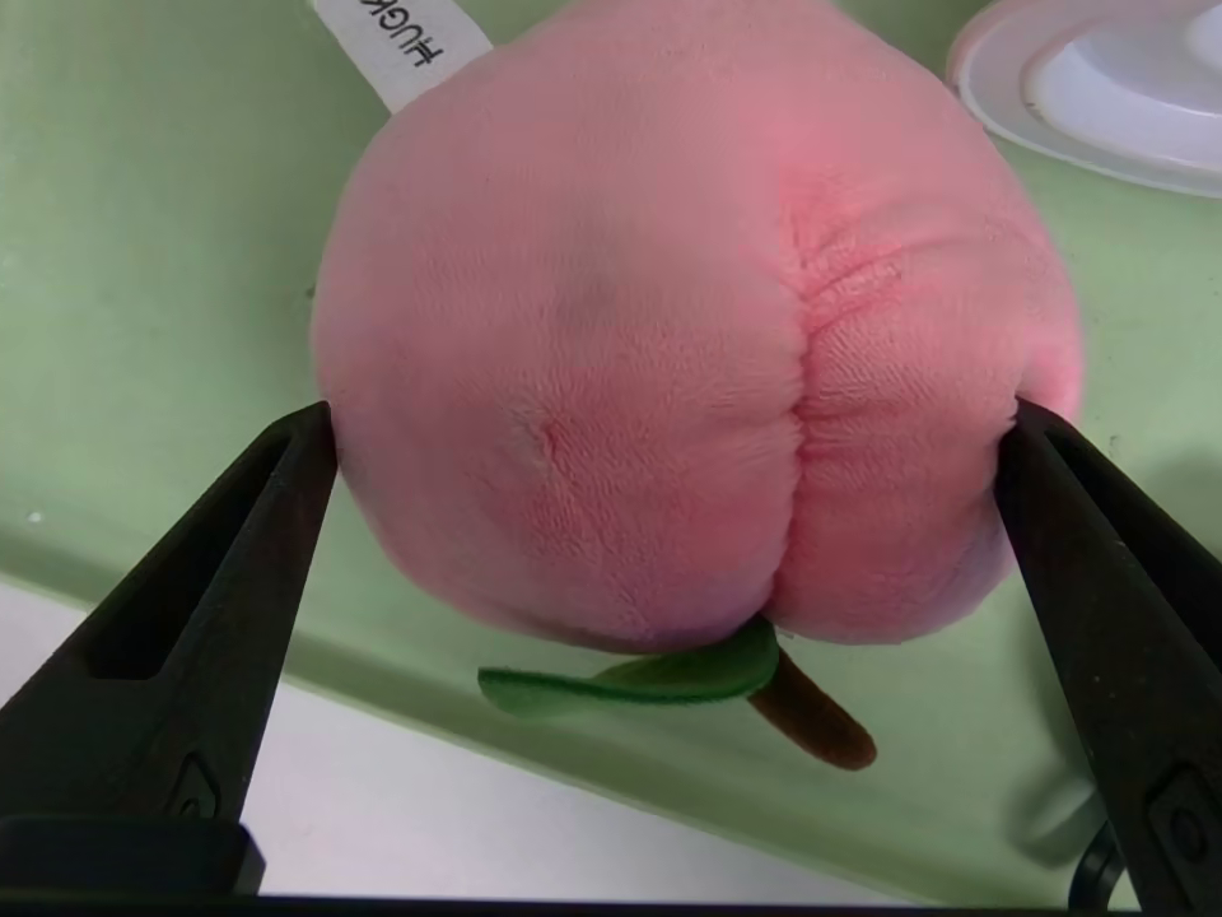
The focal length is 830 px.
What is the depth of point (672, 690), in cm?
10.6
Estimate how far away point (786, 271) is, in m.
0.092
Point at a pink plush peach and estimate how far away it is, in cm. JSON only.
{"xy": [676, 345], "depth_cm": 9.0}
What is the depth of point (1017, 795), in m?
0.197
